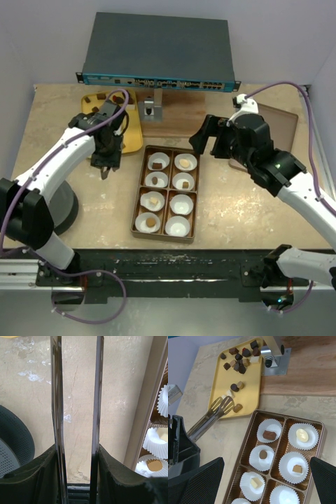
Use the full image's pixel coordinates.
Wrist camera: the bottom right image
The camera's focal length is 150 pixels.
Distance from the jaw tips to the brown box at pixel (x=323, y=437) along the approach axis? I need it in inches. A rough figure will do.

Roughly 6 inches ahead of the tips.

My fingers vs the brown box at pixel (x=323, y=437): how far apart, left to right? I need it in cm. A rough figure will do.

Approximately 13 centimetres to the right.

